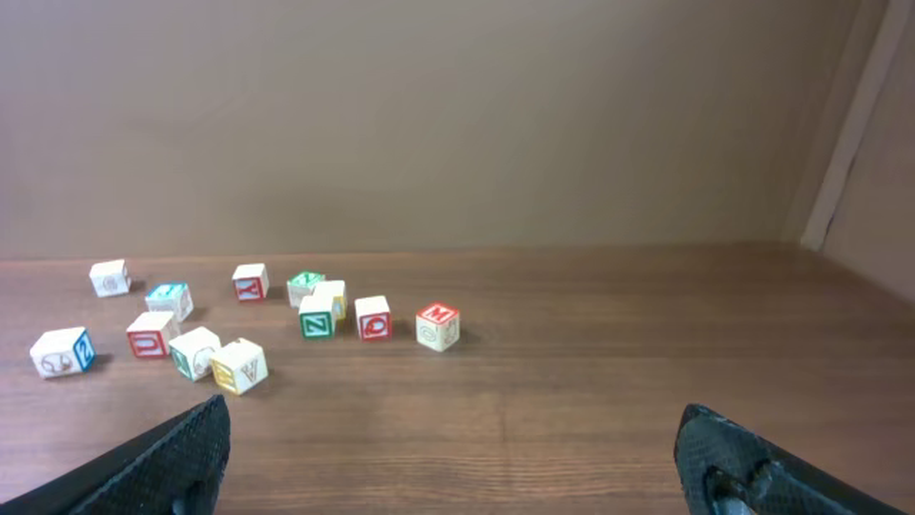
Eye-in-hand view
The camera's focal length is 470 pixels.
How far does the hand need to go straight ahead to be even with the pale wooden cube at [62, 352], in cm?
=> roughly 24.3 centimeters
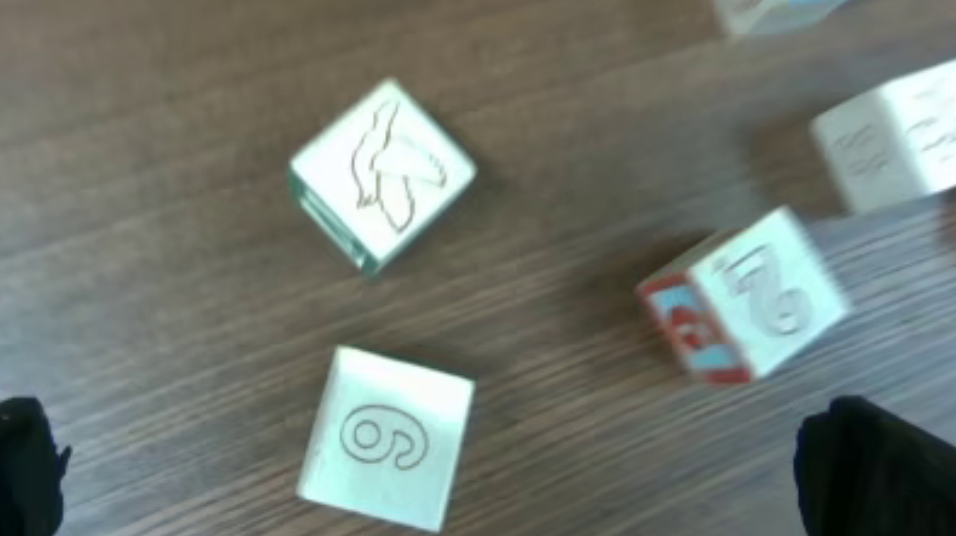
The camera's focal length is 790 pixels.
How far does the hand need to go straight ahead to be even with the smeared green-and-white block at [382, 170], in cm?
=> roughly 8.2 centimeters
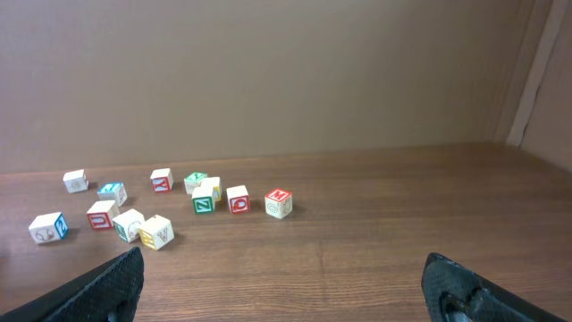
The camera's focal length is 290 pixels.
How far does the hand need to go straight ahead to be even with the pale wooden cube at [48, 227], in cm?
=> roughly 24.4 centimeters
